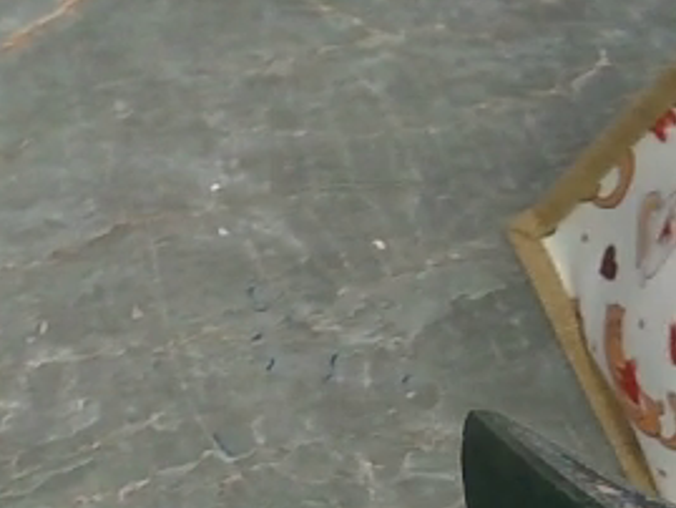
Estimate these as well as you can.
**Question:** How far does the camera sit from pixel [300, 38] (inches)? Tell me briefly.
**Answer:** 20.2 inches.

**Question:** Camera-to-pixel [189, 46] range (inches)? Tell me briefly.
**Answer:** 19.3 inches from the camera.

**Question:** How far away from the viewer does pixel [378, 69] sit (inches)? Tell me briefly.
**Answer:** Somewhere near 20.3 inches.

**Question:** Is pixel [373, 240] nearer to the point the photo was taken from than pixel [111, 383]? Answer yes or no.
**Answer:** no

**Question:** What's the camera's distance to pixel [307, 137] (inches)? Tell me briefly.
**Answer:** Maybe 18.9 inches.

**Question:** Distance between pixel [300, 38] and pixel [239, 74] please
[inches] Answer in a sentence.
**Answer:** I'd say 1.7 inches.

